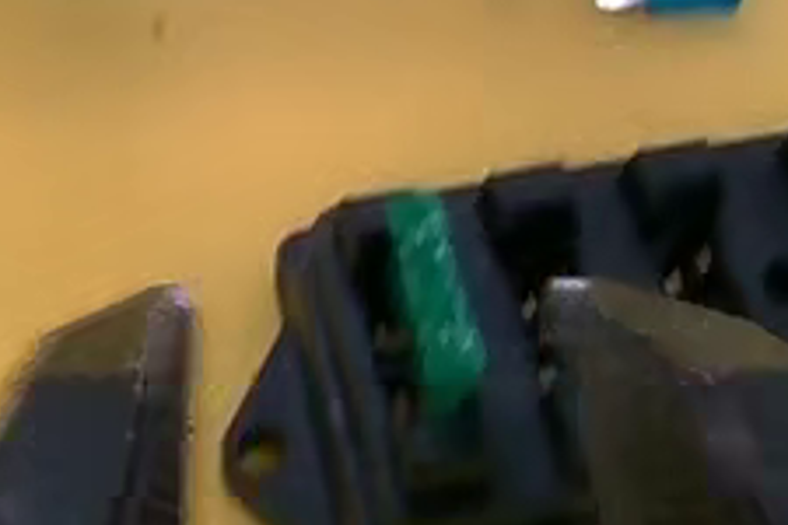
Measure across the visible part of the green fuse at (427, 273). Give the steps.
True span ≈ 2.1 cm
Edges: (407, 195), (461, 401)
Span in pixels = sqrt((461 - 407)^2 + (401 - 195)^2) = 213 px
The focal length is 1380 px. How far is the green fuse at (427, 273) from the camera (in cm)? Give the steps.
Distance = focal length * true span / span in pixels = 1380 * 2.1 / 213 = 13.6 cm
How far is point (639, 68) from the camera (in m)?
0.191
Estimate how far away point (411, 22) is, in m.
0.193
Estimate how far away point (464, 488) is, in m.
0.132
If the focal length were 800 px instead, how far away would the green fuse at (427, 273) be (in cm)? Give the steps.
Distance = focal length * true span / span in pixels = 800 * 2.1 / 213 = 7.9 cm
